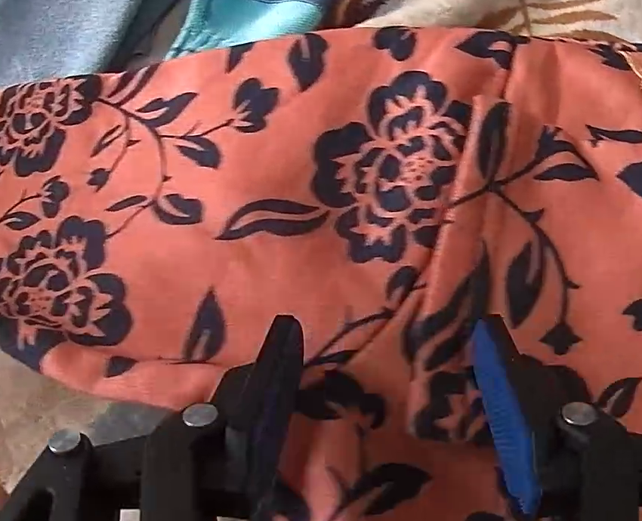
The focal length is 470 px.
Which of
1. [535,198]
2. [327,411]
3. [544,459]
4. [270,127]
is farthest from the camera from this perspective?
[270,127]

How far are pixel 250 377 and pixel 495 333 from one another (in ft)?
0.195

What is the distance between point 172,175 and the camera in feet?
0.587

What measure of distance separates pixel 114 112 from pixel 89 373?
5.20 inches

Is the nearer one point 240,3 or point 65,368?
point 65,368

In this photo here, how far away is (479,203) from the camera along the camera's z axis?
14.9 centimetres

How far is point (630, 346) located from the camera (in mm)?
123

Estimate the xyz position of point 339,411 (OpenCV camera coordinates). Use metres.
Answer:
(0.004, 0.042, 0.123)

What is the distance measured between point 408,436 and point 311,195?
0.286ft

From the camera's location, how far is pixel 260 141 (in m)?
0.174

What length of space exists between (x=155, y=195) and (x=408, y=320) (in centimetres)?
11.0

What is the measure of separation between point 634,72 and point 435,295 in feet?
0.452

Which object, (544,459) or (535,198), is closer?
(544,459)

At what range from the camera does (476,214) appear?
14.8 cm

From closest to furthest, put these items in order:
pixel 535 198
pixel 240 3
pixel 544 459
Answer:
pixel 544 459, pixel 535 198, pixel 240 3

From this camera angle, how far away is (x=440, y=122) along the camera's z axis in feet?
0.525

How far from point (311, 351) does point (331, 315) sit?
1.3cm

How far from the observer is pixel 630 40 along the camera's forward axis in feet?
0.603

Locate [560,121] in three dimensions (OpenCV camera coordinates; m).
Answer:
(0.094, -0.054, 0.159)

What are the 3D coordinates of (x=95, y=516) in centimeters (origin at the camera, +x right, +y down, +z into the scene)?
(-4.2, 4.7, 6.7)

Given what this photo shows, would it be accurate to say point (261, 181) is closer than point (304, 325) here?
No

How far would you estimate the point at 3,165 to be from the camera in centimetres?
19.8

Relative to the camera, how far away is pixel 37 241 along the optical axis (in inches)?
7.06
